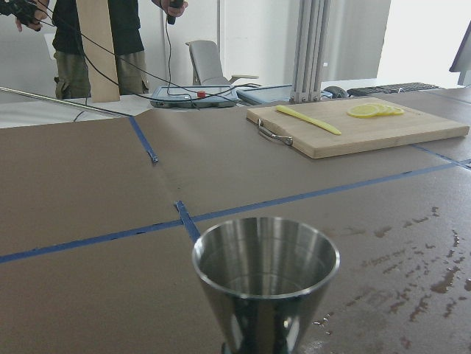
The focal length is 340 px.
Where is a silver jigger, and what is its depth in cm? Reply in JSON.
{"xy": [266, 269], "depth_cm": 19.7}
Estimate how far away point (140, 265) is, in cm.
28.5
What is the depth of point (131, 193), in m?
0.395
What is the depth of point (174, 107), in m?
1.144
